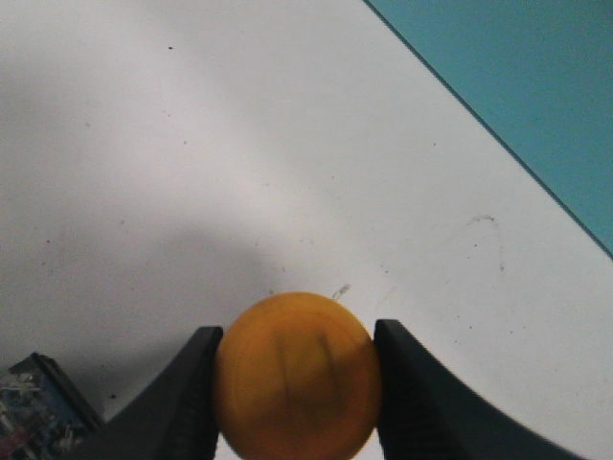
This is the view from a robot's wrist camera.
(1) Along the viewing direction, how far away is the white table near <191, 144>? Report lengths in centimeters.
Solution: 20.0 centimeters
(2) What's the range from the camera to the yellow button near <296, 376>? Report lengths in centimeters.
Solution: 8.8 centimeters
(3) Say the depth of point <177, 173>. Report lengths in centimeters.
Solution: 19.6 centimeters
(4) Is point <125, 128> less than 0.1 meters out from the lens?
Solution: no
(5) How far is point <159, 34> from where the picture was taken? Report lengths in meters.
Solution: 0.208 meters
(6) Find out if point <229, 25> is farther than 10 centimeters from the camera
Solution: yes
